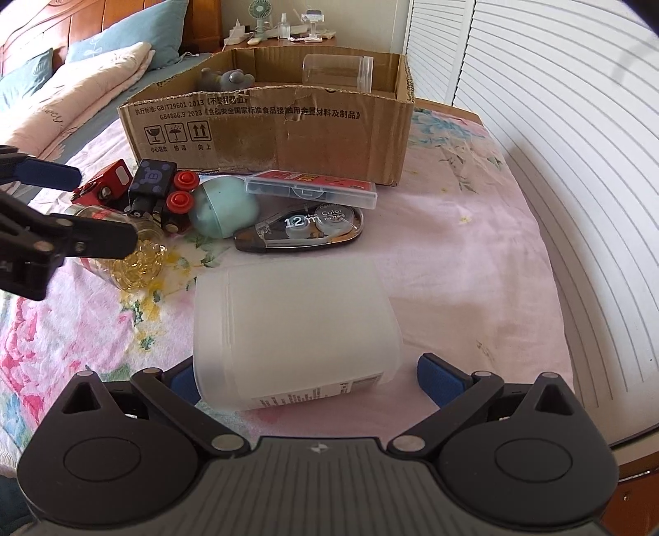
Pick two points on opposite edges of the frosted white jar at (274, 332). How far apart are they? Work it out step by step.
Actual size ≈ 7.7 cm
Edge pixels: (193, 345), (395, 314)
Apparent size = √((395 − 193)² + (345 − 314)²) = 204 px
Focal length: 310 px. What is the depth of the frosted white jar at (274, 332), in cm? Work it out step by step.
Distance = focal length × actual size / apparent size = 310 × 7.7 / 204 = 11.7 cm
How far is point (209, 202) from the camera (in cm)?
19.5
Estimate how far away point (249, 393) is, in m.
0.10
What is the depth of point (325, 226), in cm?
19.8
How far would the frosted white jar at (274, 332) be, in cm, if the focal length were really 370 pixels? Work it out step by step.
Distance = focal length × actual size / apparent size = 370 × 7.7 / 204 = 14.0 cm
